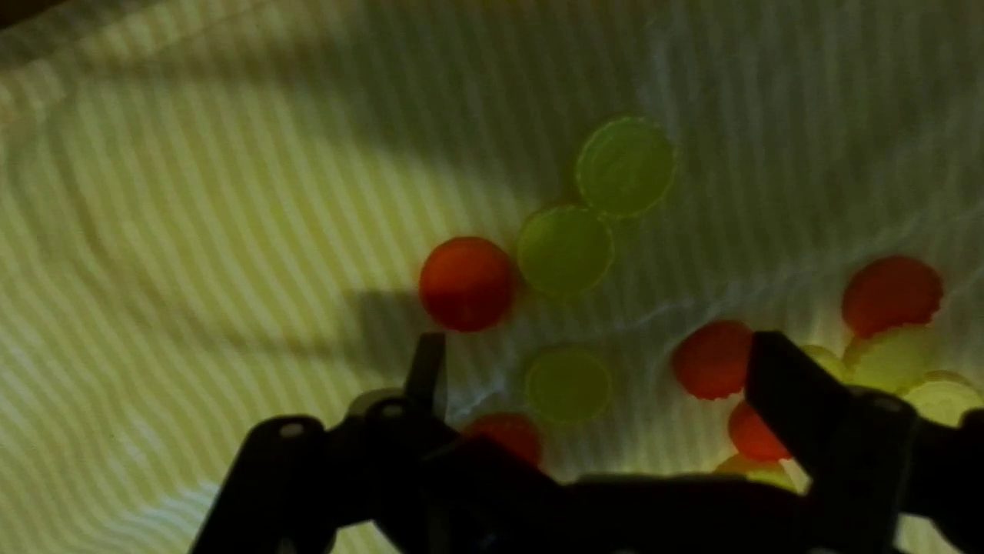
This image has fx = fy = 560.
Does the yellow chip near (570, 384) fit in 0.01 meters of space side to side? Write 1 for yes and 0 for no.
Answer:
0
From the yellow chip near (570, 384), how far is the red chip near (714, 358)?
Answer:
0.052 meters.
